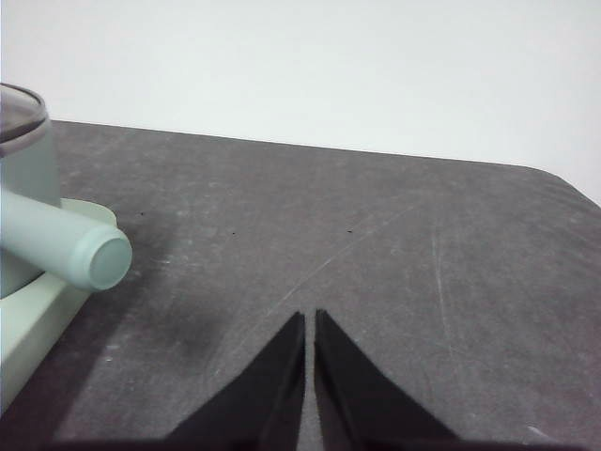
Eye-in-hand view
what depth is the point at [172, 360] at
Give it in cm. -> Approximately 28.6 centimeters.
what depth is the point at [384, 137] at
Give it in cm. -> Approximately 72.3 centimeters.
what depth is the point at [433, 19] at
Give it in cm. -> Approximately 63.6 centimeters.
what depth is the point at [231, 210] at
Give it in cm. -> Approximately 48.5 centimeters.
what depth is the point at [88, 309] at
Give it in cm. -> Approximately 32.1 centimeters.
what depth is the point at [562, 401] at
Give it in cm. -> Approximately 29.2 centimeters.
